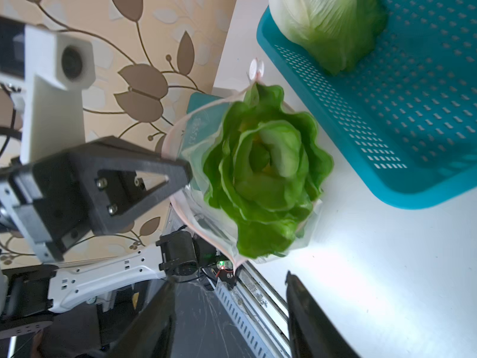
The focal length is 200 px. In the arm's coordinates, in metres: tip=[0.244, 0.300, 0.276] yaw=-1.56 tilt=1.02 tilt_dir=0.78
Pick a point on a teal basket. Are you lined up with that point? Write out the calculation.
Teal basket: at (410, 115)
Going straight down, the gripper lands at: (380, 244)
Gap right in the image: about 0.052 m
Gap up in the image: about 0.154 m
Image right, in the arm's axes = (cos(yaw), sin(yaw)) = (cos(-1.56), sin(-1.56)) = (0.011, -1.000)
Image up, in the arm's axes = (-sin(yaw), cos(yaw)) = (1.000, 0.011)
Move = gap right * image right + gap up * image up = 0.052 * (0.011, -1.000) + 0.154 * (1.000, 0.011) = (0.155, -0.050) m
New position = tip + move = (0.244, 0.300) + (0.155, -0.050) = (0.399, 0.250) m
Distance to move = sqrt(0.155^2 + (-0.050)^2) = 0.163 m
Lined up (within 0.02 m)? 0.163 >= 0.02, so no
